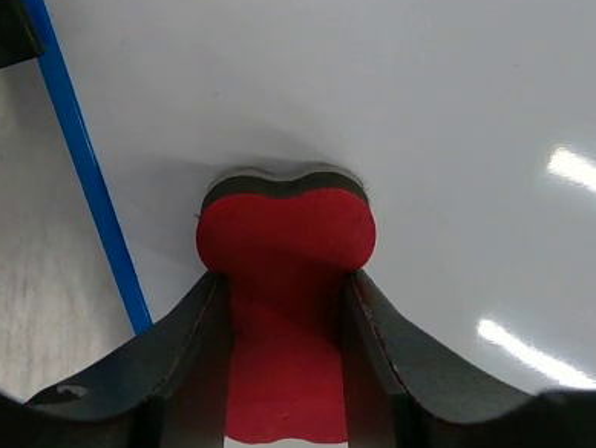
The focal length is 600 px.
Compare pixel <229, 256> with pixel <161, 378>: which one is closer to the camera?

pixel <161, 378>

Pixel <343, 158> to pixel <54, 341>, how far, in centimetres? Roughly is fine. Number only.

10

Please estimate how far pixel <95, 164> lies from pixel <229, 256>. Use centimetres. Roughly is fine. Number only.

4

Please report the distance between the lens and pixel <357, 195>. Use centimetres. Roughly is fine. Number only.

13

